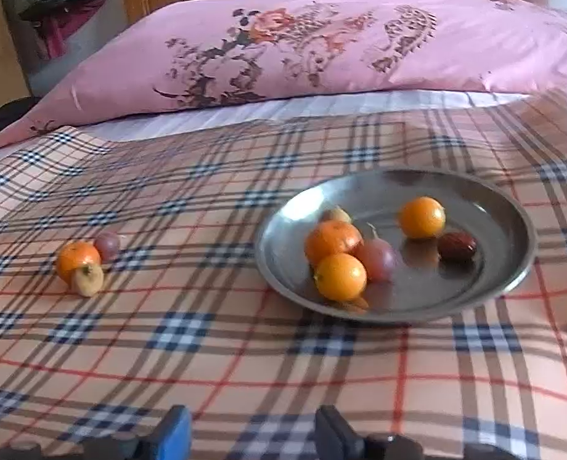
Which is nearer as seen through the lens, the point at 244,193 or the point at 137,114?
the point at 244,193

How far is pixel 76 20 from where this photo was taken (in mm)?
2196

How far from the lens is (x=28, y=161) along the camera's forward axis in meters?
0.737

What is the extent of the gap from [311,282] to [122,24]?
2.334 metres

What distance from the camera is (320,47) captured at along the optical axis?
2.878ft

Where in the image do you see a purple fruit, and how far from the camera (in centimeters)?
(376, 259), 31.2 centimeters

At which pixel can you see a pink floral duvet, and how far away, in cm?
[320,42], 88.0 cm

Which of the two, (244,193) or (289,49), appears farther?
(289,49)

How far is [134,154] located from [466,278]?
23.89 inches

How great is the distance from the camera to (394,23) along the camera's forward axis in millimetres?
881

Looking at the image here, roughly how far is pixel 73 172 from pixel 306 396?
0.674 metres

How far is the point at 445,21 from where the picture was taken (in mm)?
876

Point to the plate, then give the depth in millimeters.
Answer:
(498, 282), 277 millimeters

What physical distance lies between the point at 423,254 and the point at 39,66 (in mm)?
2718

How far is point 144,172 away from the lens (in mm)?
644

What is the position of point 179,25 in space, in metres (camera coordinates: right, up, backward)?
(-0.226, 0.475, -0.962)

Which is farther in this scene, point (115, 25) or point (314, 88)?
point (115, 25)

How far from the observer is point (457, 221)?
0.366 meters

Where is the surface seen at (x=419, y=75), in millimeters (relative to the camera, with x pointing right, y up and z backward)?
(264, 309, -843)

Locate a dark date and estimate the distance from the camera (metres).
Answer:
(456, 246), 0.321 metres

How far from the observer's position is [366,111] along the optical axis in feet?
2.481
